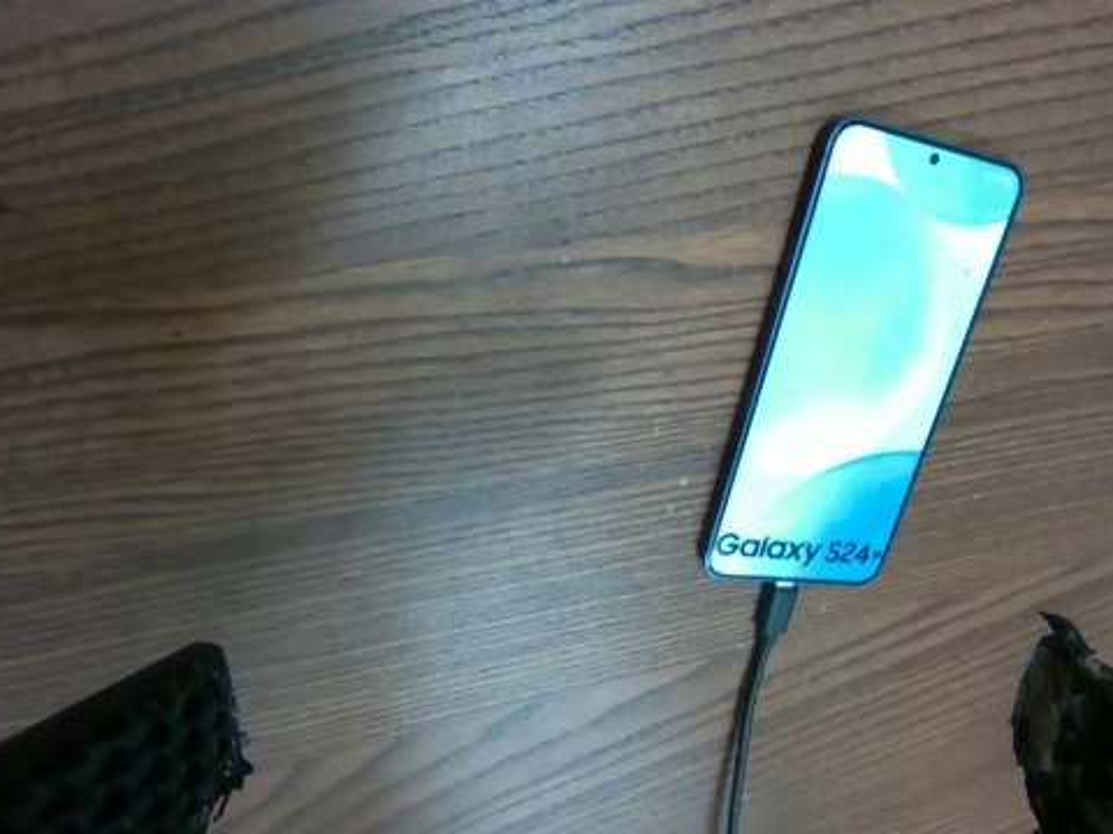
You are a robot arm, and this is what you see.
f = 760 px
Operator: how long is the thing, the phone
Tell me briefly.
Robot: 15.5 centimetres.
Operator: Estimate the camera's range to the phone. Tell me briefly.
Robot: I'd estimate 23.6 centimetres.
